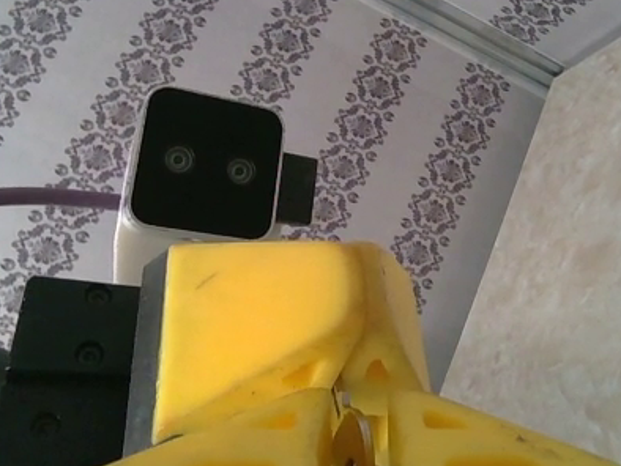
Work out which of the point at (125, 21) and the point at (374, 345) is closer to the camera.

point at (374, 345)

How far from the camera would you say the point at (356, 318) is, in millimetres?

94

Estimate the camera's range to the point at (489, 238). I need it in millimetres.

805

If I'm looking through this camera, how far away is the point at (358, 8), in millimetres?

805

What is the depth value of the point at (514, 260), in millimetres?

672

